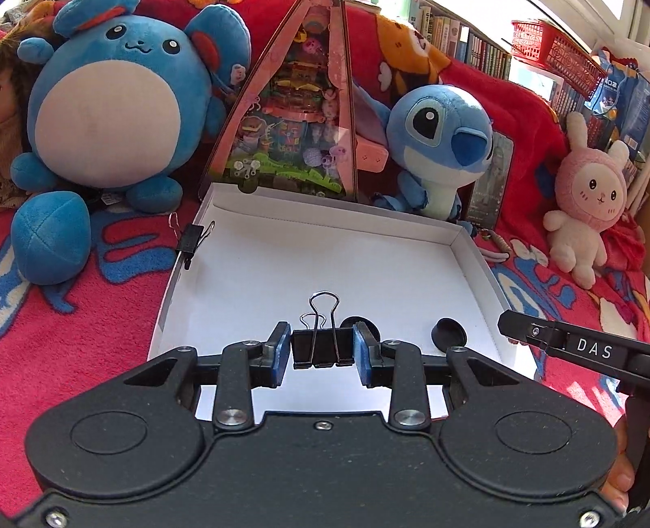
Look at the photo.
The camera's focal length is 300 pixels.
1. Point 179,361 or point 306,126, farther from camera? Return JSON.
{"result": "point 306,126"}
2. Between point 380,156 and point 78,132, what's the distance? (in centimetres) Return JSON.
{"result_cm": 31.8}
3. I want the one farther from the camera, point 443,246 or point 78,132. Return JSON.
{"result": "point 443,246"}
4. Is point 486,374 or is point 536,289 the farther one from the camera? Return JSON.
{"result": "point 536,289"}
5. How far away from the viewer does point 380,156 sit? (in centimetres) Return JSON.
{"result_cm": 33.7}
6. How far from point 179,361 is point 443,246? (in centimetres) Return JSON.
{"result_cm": 34.8}
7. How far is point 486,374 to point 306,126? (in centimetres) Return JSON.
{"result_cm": 27.9}
